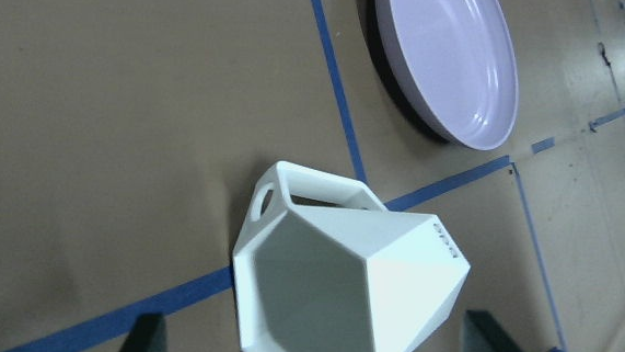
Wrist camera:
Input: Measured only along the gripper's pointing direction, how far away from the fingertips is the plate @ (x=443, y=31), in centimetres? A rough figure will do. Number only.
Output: 29
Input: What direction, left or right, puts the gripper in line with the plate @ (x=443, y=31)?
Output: right
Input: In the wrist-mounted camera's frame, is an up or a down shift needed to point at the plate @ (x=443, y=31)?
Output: up
